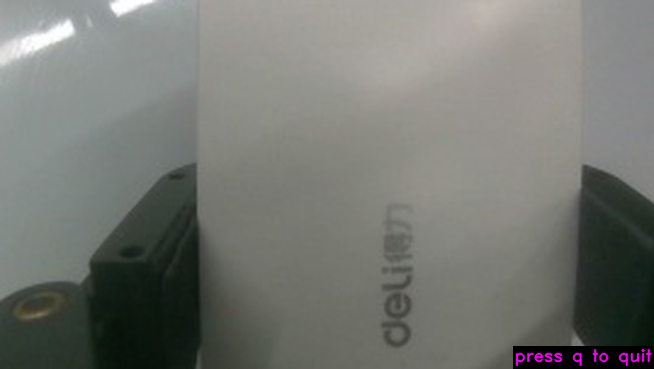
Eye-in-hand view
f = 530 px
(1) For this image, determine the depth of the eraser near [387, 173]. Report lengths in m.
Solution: About 0.080 m
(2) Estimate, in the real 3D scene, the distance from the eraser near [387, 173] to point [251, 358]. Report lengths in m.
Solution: About 0.037 m
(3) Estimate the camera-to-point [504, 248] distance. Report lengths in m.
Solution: About 0.083 m
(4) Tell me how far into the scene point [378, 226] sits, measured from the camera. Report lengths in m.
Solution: About 0.081 m
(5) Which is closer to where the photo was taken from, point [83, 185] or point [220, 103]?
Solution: Point [220, 103]
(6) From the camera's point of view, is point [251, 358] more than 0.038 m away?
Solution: Yep
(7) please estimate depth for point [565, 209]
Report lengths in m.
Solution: About 0.085 m
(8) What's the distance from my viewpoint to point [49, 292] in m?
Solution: About 0.069 m
